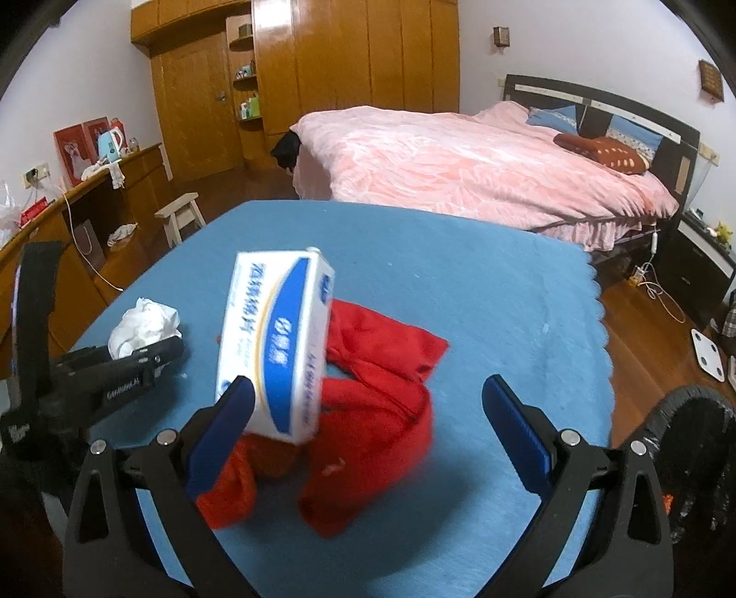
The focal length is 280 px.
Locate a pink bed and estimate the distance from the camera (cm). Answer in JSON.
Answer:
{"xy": [483, 161], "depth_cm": 57.9}

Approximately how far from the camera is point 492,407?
0.318ft

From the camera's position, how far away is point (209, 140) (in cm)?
254.2

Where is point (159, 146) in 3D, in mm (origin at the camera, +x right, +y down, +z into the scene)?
(-1640, -1216, 1485)

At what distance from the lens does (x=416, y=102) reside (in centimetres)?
259.5

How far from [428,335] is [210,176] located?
3636 millimetres

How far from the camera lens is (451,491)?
0.433ft

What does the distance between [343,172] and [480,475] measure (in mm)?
561

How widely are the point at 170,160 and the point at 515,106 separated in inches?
147.55

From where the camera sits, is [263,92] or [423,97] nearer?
[263,92]

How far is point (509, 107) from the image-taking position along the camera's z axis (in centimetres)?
172.2

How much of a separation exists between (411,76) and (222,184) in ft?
7.759

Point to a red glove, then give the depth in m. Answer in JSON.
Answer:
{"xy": [377, 396], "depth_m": 0.156}

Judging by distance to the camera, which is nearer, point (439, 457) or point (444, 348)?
point (439, 457)

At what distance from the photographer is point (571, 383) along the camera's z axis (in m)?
0.174

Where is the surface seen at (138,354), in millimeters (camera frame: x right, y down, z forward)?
(-154, 35, 139)

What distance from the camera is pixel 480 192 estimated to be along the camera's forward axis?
544 millimetres

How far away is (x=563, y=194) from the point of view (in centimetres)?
59.1

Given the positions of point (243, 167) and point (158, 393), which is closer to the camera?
point (158, 393)

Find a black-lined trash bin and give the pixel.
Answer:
(690, 451)
